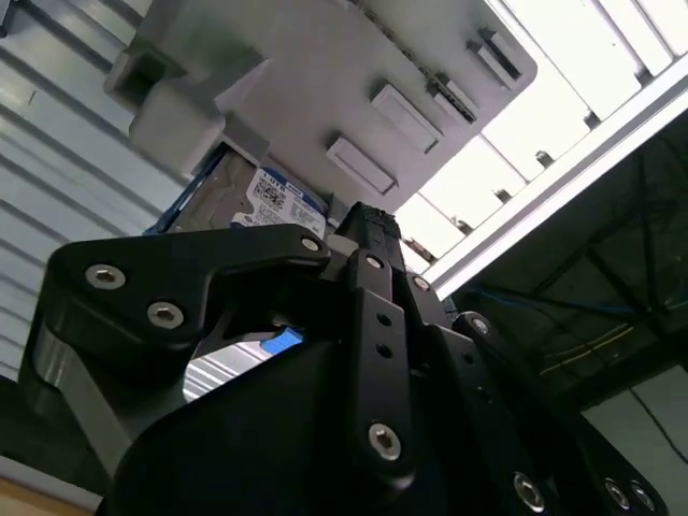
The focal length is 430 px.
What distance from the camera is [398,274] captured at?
130 millimetres

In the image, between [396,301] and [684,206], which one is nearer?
[396,301]

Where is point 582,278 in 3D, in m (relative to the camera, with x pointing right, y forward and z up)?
(0.752, 1.327, -0.072)

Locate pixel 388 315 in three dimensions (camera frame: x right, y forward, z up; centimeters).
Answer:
(1.0, 9.5, -1.3)

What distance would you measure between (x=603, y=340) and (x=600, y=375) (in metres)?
0.133

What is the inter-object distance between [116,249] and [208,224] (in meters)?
0.133

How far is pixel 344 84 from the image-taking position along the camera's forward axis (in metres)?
0.289

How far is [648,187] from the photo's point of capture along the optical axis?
1182 mm

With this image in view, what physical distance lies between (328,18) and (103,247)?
24.5 centimetres

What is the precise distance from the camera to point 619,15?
0.270m

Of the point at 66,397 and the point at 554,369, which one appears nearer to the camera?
the point at 66,397

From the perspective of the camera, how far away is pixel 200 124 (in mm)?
169

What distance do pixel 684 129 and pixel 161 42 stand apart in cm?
132.2

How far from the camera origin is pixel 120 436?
0.201 ft

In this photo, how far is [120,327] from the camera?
0.065 meters

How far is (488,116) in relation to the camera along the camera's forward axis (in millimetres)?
299

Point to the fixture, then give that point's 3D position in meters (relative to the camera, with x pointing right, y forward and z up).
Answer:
(324, 87), at (-0.012, 0.290, 0.115)

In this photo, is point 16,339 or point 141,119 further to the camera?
point 16,339
